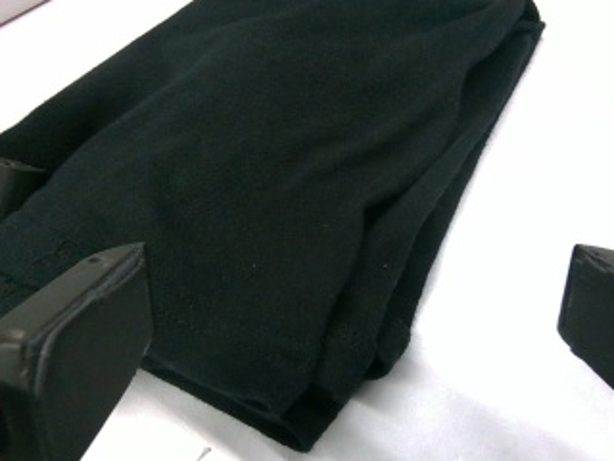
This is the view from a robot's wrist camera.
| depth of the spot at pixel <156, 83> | 20 cm |
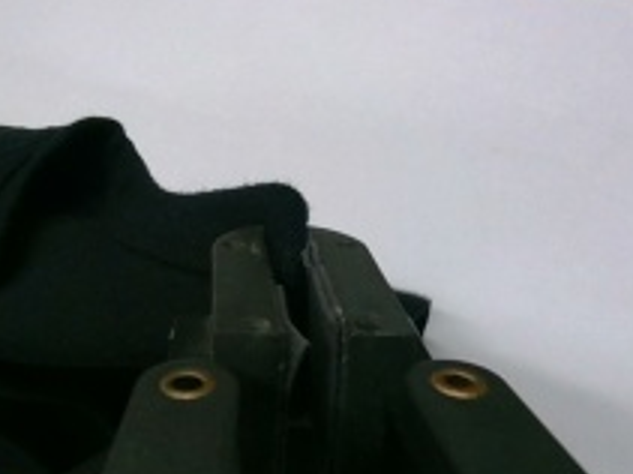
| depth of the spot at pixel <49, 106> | 35 cm |
